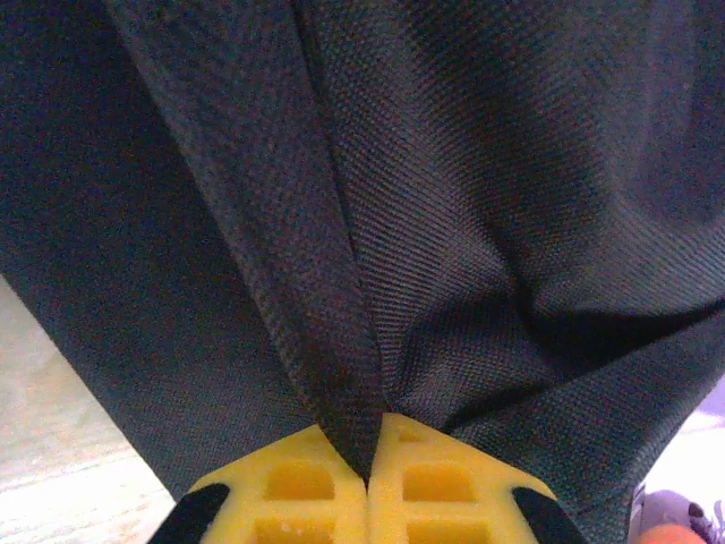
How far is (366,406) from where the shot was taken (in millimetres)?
78

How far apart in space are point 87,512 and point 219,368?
74mm

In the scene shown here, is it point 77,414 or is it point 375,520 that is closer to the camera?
point 375,520

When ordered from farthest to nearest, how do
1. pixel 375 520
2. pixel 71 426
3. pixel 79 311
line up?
pixel 71 426 → pixel 79 311 → pixel 375 520

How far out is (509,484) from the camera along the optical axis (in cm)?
6.4

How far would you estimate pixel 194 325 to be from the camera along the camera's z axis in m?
0.111

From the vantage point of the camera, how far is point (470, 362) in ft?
0.389

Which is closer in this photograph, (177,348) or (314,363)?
(314,363)

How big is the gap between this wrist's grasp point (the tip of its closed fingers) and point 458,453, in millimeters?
27

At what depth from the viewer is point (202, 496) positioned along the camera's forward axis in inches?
2.40

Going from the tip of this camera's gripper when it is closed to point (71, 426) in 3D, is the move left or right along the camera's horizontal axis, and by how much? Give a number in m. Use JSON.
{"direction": "left", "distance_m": 0.089}

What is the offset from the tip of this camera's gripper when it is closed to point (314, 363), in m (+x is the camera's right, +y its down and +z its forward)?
(-0.009, -0.015, -0.024)

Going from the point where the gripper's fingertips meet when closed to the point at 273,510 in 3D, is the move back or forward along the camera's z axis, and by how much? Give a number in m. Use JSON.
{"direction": "back", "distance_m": 0.036}

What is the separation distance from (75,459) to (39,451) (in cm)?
1.0

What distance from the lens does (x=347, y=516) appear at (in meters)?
0.057

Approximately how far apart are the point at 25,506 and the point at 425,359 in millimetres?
121

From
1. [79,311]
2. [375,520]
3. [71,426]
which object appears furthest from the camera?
[71,426]

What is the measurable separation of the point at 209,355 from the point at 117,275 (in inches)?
1.15

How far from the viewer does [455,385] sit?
119 millimetres

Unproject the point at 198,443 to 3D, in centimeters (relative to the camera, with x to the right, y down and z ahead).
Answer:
(-4.3, 4.6, 11.7)

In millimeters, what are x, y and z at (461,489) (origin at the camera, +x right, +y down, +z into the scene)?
(16, 34, 69)

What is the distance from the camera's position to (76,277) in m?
0.103

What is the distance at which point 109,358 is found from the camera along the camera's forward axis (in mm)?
110

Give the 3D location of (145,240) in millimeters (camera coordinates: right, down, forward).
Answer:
(-51, -7, 104)

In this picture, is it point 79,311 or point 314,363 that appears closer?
point 314,363

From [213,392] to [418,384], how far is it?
53mm
